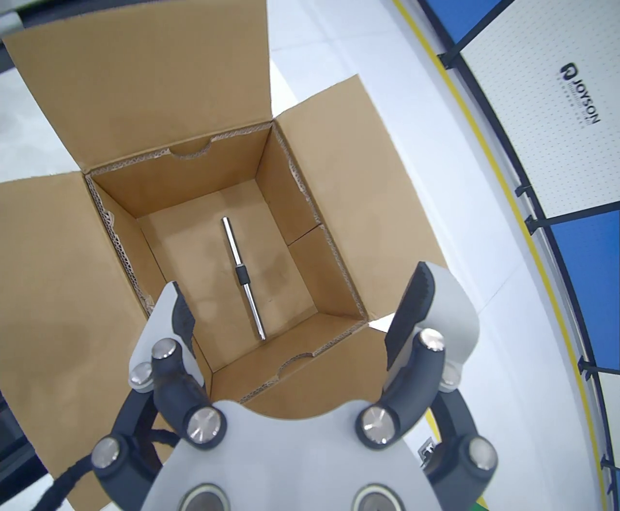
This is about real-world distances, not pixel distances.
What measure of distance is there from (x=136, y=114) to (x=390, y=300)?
14.17 inches

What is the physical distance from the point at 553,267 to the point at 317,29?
100.99 inches

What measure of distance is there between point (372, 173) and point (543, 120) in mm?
2051

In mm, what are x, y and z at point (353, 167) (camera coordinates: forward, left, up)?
(306, -65, 117)

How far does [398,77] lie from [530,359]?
2.252 metres

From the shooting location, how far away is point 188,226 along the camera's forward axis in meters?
0.406

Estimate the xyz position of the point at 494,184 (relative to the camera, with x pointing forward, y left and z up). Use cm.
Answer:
(172.2, -147.8, 56.3)

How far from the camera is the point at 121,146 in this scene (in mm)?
238

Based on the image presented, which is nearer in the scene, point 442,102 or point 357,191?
point 357,191

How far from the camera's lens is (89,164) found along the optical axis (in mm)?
232

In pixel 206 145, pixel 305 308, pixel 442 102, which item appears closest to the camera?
pixel 206 145

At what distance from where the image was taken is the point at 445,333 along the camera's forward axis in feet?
0.257

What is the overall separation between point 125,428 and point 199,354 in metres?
0.332

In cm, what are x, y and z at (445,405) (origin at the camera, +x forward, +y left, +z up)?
(7.6, -4.7, -5.0)

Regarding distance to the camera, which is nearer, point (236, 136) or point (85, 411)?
point (85, 411)

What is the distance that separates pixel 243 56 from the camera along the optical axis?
9.34 inches

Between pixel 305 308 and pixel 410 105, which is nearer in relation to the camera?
pixel 305 308

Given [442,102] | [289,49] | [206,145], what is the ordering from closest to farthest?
1. [206,145]
2. [289,49]
3. [442,102]

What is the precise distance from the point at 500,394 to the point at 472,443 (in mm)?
2069

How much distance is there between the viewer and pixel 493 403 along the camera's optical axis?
4.710 feet

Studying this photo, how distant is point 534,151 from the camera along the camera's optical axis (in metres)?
1.530

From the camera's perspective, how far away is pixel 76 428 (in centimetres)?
18.2

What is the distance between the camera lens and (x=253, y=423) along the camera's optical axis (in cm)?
5.9
